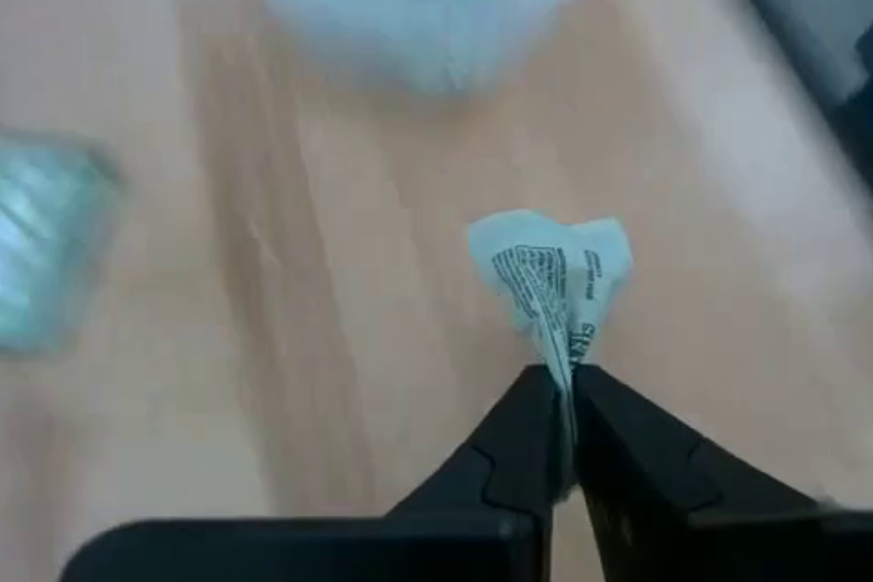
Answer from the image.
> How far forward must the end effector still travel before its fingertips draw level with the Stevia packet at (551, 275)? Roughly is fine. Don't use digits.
One centimetre
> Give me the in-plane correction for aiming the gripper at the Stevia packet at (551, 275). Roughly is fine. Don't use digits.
Left by zero centimetres, up by two centimetres
